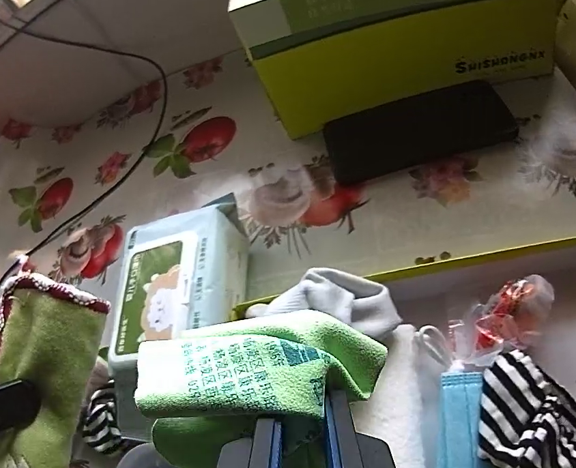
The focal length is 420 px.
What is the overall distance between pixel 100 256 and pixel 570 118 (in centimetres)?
47.7

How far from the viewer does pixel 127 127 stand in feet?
1.76

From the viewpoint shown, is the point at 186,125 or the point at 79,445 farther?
the point at 186,125

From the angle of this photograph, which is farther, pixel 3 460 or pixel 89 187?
pixel 89 187

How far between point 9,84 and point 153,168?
1.036ft

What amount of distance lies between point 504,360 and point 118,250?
36.4cm

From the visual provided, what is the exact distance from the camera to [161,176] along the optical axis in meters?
0.45

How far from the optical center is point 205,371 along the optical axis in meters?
0.11

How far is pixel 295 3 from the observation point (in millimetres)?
283

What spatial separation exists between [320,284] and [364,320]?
0.106 ft

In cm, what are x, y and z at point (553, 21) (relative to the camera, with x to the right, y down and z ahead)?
(23.1, -20.1, 28.7)

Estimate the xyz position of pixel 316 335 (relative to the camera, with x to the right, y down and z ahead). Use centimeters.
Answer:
(0.9, 3.0, 12.4)

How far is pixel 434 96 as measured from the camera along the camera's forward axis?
1.155 feet

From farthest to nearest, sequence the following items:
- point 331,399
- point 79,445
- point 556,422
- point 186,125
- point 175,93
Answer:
point 175,93 → point 186,125 → point 79,445 → point 556,422 → point 331,399

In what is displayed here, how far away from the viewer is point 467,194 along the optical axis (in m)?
0.30

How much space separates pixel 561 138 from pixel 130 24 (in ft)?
1.63

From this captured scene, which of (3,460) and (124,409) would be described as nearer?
(3,460)

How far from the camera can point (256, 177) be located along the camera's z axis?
38.7 centimetres

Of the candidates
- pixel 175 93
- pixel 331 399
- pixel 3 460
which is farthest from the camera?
pixel 175 93

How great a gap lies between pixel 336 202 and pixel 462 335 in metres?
0.15

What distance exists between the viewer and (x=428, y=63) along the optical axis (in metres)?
0.33

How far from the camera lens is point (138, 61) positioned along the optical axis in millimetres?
516

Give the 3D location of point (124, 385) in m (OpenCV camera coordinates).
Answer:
(-0.112, 0.100, 0.255)
